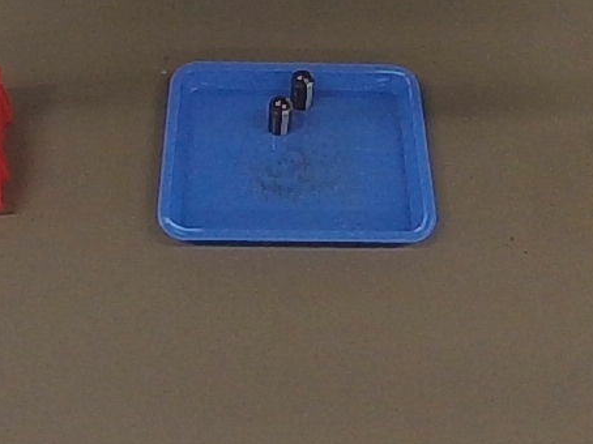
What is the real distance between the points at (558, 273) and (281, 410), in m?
0.36
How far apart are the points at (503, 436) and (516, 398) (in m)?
0.04
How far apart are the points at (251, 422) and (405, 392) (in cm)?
17.0
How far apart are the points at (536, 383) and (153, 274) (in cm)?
44.5
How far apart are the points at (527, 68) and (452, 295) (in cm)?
37.0
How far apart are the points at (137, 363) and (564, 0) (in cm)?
80.4
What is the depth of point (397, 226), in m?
0.97
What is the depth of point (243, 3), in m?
1.19
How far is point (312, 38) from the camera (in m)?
1.15
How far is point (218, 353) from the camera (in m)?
0.89
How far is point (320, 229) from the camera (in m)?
0.95
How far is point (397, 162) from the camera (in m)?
1.03
